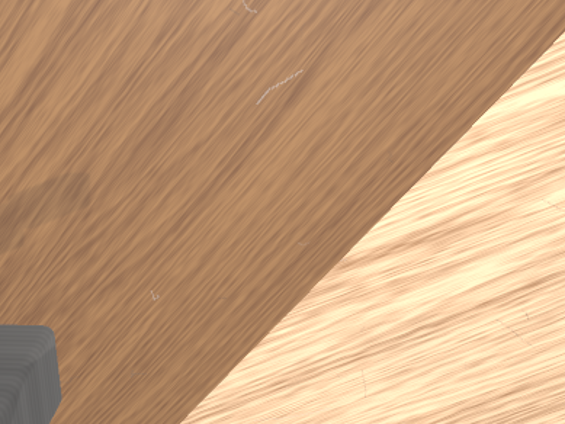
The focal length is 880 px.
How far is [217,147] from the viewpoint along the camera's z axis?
340 millimetres

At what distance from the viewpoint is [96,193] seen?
35.0 centimetres

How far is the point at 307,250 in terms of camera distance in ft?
1.235

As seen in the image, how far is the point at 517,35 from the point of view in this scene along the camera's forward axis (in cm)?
31.8

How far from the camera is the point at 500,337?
0.421 m

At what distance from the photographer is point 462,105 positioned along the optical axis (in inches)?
13.23

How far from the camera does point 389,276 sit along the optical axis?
390 mm
